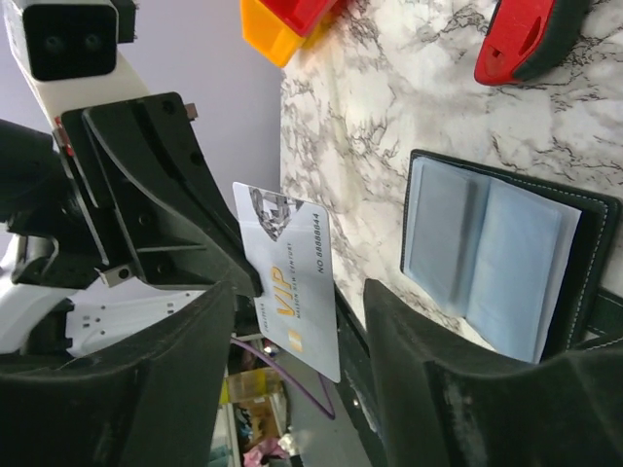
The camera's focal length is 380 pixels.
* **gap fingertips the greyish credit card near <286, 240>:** 19 mm
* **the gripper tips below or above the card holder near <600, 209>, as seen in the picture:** below
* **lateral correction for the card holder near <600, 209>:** right
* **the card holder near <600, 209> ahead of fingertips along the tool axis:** 29 mm
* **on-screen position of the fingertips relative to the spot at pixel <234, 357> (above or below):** above
